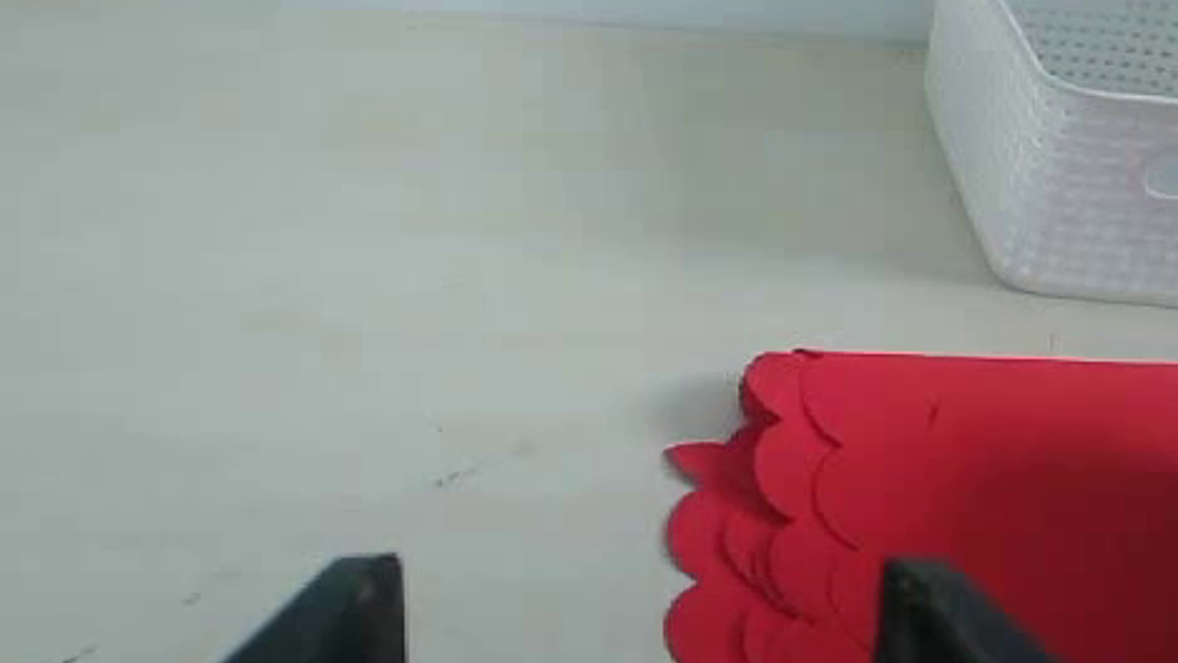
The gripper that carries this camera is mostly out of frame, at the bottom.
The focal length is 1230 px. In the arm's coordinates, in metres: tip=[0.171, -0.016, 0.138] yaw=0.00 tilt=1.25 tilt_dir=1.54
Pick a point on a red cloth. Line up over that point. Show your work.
Red cloth: at (1071, 483)
Spot straight below the gripper: below the image
Offset right in the image ≈ 0.148 m
Offset up in the image ≈ 0.195 m
Image right, in the arm's axes = (cos(yaw), sin(yaw)) = (cos(0.00), sin(0.00)) = (1.000, 0.000)
Image up, in the arm's axes = (-sin(yaw), cos(yaw)) = (0.000, 1.000)
Move = offset right × image right + offset up × image up = 0.148 × (1.000, 0.000) + 0.195 × (0.000, 1.000) = (0.148, 0.195) m
Goal = tip + move = (0.171, -0.016) + (0.148, 0.195) = (0.319, 0.179) m
Distance to move = √(0.148² + 0.195²) = 0.245 m
Lined up before moving (within 0.02 m)? 0.245 ≥ 0.02, so no
